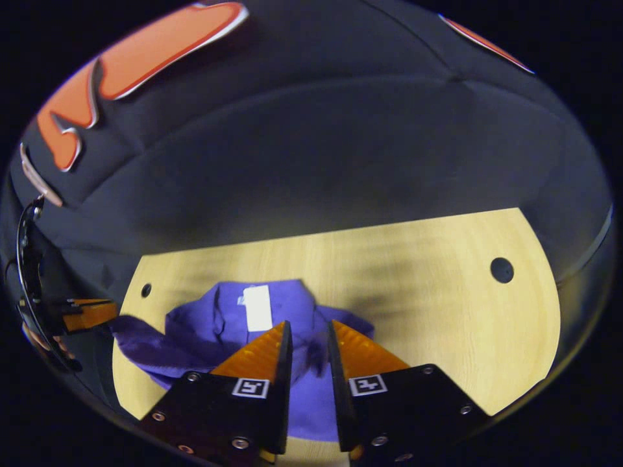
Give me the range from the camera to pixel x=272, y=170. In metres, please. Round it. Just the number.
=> 0.22
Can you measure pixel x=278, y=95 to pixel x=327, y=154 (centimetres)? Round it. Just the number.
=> 9
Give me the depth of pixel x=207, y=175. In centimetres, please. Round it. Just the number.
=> 22
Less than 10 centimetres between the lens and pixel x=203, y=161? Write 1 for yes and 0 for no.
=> 0
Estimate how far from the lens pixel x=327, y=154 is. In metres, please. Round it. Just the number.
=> 0.20
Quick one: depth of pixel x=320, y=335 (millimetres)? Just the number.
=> 262
